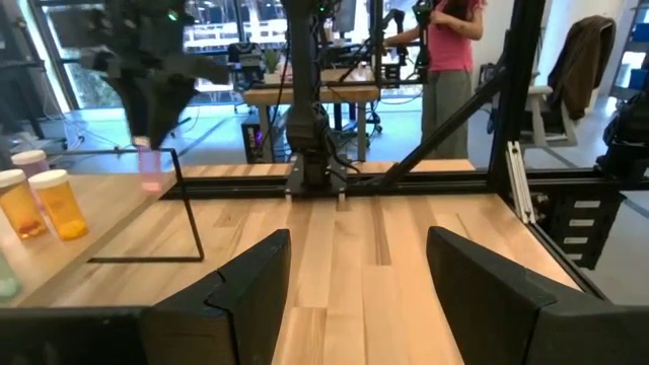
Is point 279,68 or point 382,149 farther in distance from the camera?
point 382,149

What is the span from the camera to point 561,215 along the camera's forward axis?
66.3cm

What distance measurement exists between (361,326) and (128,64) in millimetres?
375

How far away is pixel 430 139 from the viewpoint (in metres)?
0.630

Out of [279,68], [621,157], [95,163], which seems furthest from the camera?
[95,163]

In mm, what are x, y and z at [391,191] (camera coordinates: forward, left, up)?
(672, -131, -11)

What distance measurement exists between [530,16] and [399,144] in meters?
2.792

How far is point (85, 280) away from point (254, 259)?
532 mm

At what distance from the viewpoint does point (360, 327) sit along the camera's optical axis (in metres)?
0.376

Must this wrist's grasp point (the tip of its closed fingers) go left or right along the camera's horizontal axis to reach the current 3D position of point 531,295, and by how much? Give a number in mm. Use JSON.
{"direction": "right", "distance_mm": 28}

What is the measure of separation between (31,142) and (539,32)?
4.410m

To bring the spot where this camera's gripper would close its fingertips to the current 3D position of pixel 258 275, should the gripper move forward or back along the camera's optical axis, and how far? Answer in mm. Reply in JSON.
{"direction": "back", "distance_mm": 37}

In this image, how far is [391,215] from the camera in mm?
600

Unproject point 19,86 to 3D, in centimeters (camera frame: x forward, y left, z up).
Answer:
(334.5, 316.8, 101.8)

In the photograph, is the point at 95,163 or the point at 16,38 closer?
the point at 95,163

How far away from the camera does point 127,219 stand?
34.3 centimetres

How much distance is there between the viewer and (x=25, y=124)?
3.399 m

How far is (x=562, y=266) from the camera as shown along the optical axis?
0.452 metres

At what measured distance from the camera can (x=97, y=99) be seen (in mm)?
4332

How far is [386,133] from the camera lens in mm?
3649

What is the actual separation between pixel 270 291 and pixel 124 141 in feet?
13.609

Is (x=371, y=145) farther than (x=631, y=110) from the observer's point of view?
Yes

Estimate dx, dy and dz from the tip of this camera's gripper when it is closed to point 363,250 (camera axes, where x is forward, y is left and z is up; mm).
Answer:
(399, -45, -82)

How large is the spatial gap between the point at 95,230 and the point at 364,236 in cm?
36.7

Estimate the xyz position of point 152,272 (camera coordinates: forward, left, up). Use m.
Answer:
(0.487, 0.262, -0.129)

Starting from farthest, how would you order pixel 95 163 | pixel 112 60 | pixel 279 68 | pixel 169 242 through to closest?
pixel 95 163, pixel 279 68, pixel 169 242, pixel 112 60

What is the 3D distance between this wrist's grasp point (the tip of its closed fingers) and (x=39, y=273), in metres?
0.288
